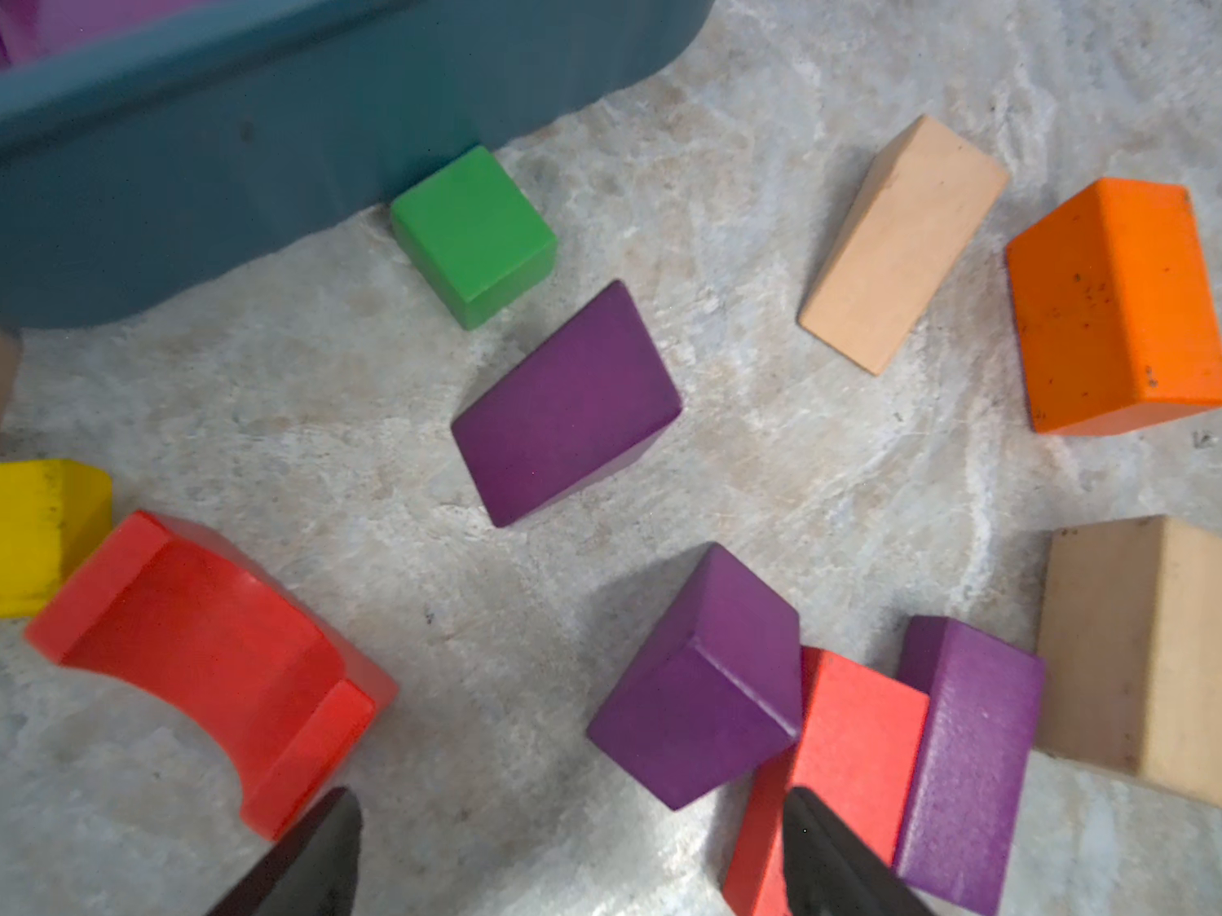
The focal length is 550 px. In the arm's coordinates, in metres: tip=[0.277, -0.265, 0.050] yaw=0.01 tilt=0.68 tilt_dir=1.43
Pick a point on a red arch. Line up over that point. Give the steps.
Red arch: at (209, 667)
Going straight down, the gripper lands at: (555, 753)
Error right in the picture ≈ -0.072 m
Error up in the picture ≈ 0.021 m
Picture right, in the arm's axes = (cos(yaw), sin(yaw)) = (cos(0.01), sin(0.01)) = (1.000, 0.010)
Picture up, in the arm's axes = (-sin(yaw), cos(yaw)) = (-0.010, 1.000)
Move = error right * picture right + error up * picture up = -0.072 * (1.000, 0.010) + 0.021 * (-0.010, 1.000) = (-0.072, 0.020) m
Target = tip + move = (0.277, -0.265) + (-0.072, 0.020) = (0.205, -0.245) m
Length of the move = sqrt((-0.072)^2 + 0.020^2) = 0.075 m
Already lined up (within 0.02 m)? 0.075 >= 0.02, so no
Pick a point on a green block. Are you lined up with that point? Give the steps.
Green block: at (473, 235)
Going straight down, the gripper lands at: (555, 753)
Error right in the picture ≈ -0.022 m
Error up in the picture ≈ 0.115 m
Picture right, in the arm's axes = (cos(yaw), sin(yaw)) = (cos(0.01), sin(0.01)) = (1.000, 0.010)
Picture up, in the arm's axes = (-sin(yaw), cos(yaw)) = (-0.010, 1.000)
Move = error right * picture right + error up * picture up = -0.022 * (1.000, 0.010) + 0.115 * (-0.010, 1.000) = (-0.023, 0.115) m
Target = tip + move = (0.277, -0.265) + (-0.023, 0.115) = (0.254, -0.150) m
Length of the move = sqrt((-0.023)^2 + 0.115^2) = 0.117 m
Lined up (within 0.02 m)? 0.117 >= 0.02, so no
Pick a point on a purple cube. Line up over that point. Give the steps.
Purple cube: at (700, 677)
Going straight down, the gripper lands at: (555, 753)
Error right in the picture ≈ 0.028 m
Error up in the picture ≈ 0.019 m
Picture right, in the arm's axes = (cos(yaw), sin(yaw)) = (cos(0.01), sin(0.01)) = (1.000, 0.010)
Picture up, in the arm's axes = (-sin(yaw), cos(yaw)) = (-0.010, 1.000)
Move = error right * picture right + error up * picture up = 0.028 * (1.000, 0.010) + 0.019 * (-0.010, 1.000) = (0.028, 0.019) m
Target = tip + move = (0.277, -0.265) + (0.028, 0.019) = (0.305, -0.246) m
Length of the move = sqrt(0.028^2 + 0.019^2) = 0.034 m
Already lined up (within 0.02 m)? 0.034 >= 0.02, so no
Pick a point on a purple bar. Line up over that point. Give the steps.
Purple bar: at (967, 763)
Going straight down, the gripper lands at: (555, 753)
Error right in the picture ≈ 0.097 m
Error up in the picture ≈ -0.002 m
Picture right, in the arm's axes = (cos(yaw), sin(yaw)) = (cos(0.01), sin(0.01)) = (1.000, 0.010)
Picture up, in the arm's axes = (-sin(yaw), cos(yaw)) = (-0.010, 1.000)
Move = error right * picture right + error up * picture up = 0.097 * (1.000, 0.010) + (-0.002) * (-0.010, 1.000) = (0.097, -0.001) m
Target = tip + move = (0.277, -0.265) + (0.097, -0.001) = (0.374, -0.266) m
Length of the move = sqrt(0.097^2 + (-0.001)^2) = 0.097 m
Already lined up (within 0.02 m)? 0.097 >= 0.02, so no
